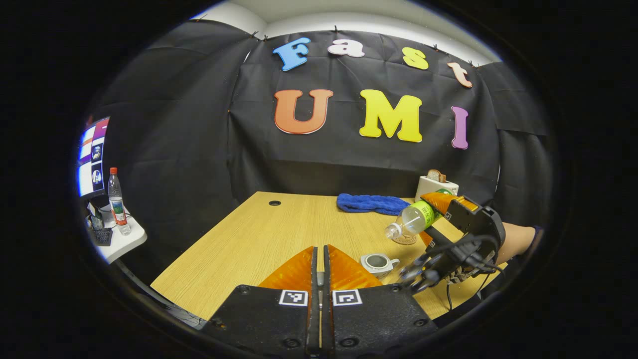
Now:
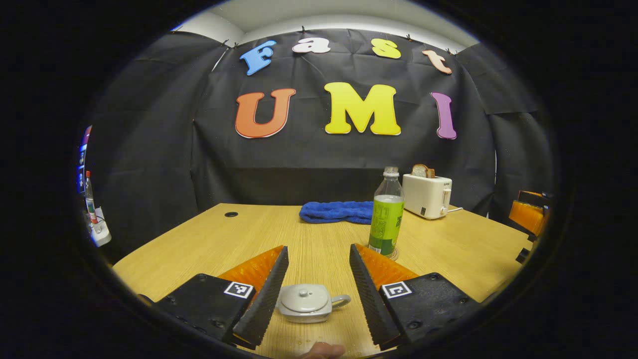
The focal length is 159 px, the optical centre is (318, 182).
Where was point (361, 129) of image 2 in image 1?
[389, 135]
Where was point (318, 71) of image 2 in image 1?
[353, 75]
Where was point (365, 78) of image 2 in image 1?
[396, 87]
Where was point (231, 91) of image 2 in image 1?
[267, 86]
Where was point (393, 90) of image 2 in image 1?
[419, 102]
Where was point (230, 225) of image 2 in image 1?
[278, 213]
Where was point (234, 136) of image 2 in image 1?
[273, 130]
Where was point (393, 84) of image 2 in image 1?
[419, 95]
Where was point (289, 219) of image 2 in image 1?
[328, 208]
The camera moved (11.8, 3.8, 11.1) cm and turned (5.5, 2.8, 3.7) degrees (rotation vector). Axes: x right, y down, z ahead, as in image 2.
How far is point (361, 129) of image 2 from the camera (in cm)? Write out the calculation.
In image 1: (389, 135)
Lens distortion: too large to triangulate
Depth by eye ≈ 62.7 cm
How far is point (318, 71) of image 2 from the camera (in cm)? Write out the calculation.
In image 1: (353, 75)
Lens distortion: too large to triangulate
Depth by eye ≈ 61.7 cm
